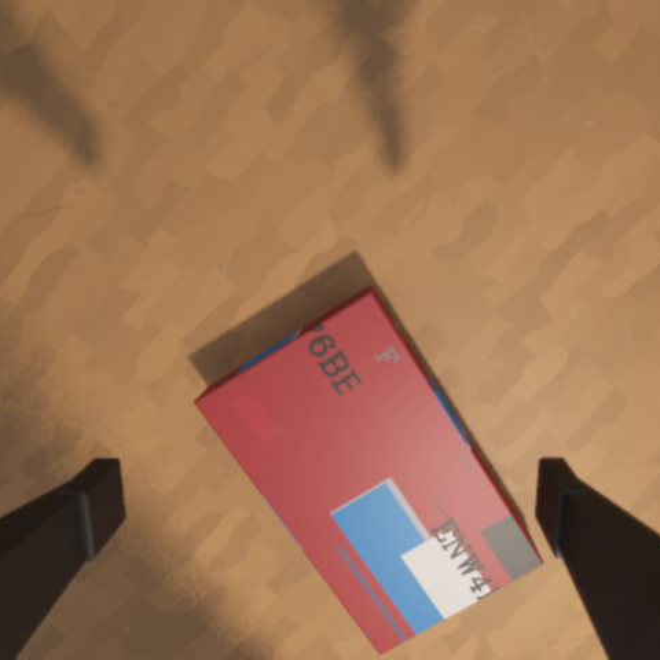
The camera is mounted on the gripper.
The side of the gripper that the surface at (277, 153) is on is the left.
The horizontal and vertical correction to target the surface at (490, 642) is 2.6 in right and 5.9 in down.
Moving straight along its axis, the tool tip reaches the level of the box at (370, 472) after 3.9 in.
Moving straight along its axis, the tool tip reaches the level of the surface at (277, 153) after 4.9 in.
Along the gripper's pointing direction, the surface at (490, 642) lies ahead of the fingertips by 4.8 in.
